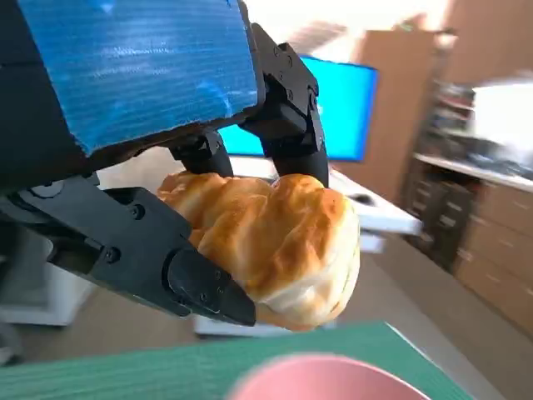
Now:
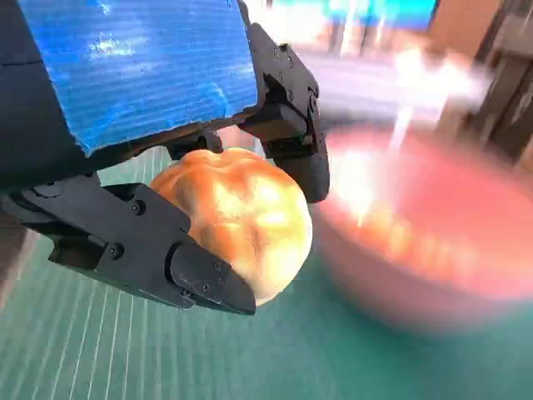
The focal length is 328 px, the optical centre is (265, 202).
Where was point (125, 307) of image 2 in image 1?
out of view
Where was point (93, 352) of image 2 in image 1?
out of view
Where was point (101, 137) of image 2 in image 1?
on the gripper
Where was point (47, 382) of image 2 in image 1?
out of view
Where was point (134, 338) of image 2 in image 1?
out of view
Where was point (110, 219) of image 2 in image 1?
on the gripper
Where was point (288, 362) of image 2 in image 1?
out of view
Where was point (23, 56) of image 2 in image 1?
on the gripper
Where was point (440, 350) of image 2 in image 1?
out of view
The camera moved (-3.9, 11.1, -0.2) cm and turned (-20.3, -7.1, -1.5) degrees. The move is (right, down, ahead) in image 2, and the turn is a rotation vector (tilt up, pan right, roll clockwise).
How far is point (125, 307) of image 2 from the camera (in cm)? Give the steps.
In image 1: out of view, so can't triangulate
Estimated depth: about 22.6 cm
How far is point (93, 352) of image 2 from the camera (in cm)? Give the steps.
In image 1: out of view, so can't triangulate
Estimated depth: about 19.9 cm
